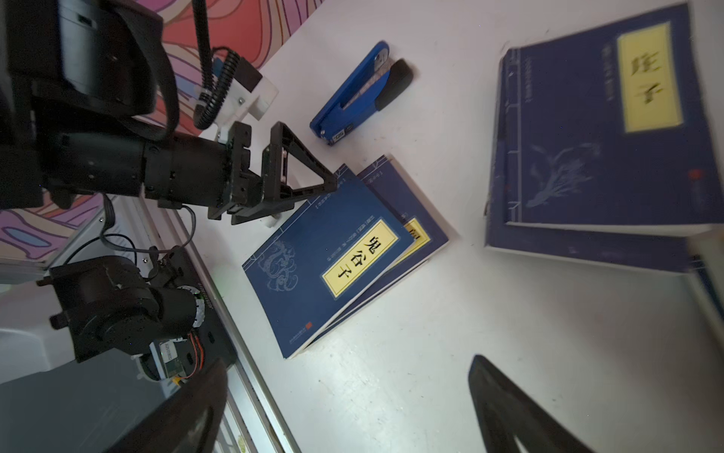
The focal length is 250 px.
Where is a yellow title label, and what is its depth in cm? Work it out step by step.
Location: (378, 239)
Opposite edges: (329, 287), (390, 228)
Size in the image = sqrt((390 - 329)^2 + (287 - 228)^2) = 85 px
Real size: about 9.5 cm
Depth = focal length * real size / size in the image = 250 * 9.5 / 85 = 27.9 cm
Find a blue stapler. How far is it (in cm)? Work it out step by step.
Location: (380, 77)
Opposite edges: (320, 138), (396, 61)
Size in the image = sqrt((396 - 320)^2 + (138 - 61)^2) = 108 px
Real size: about 14.3 cm
Depth = focal length * real size / size in the image = 250 * 14.3 / 108 = 33.1 cm
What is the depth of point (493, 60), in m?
0.337
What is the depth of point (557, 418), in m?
0.230
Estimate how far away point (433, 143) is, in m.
0.333
